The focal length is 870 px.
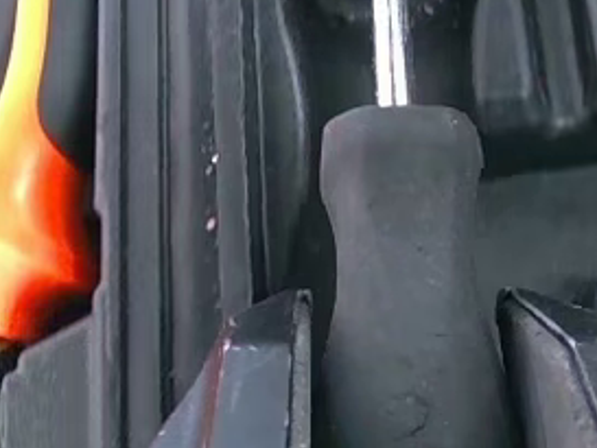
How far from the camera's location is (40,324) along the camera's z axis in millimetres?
115

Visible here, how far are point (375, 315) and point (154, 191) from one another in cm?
3.8

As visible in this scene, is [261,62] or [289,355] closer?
[289,355]

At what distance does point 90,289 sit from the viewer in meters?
0.116

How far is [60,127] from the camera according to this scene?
0.118 meters

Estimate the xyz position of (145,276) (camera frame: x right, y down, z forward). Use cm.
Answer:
(-1.9, 0.7, 10.5)

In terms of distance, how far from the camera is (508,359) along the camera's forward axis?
8.8 cm

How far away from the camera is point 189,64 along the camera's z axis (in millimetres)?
113

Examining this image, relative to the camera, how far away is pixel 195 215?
4.18 inches

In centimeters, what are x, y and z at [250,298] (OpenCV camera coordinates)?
(-0.6, 0.9, 10.2)

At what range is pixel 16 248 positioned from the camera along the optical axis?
0.113 metres

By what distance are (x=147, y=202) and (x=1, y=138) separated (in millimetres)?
24

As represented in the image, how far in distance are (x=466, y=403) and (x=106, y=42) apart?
0.225 feet

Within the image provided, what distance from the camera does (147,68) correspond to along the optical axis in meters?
0.113

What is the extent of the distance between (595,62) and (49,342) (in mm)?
78

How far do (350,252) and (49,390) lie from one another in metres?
0.045

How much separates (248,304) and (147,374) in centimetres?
1.4

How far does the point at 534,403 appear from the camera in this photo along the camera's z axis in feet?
0.261

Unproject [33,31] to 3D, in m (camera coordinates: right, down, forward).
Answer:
(-0.036, -0.026, 0.121)

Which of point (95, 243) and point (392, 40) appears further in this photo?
point (95, 243)
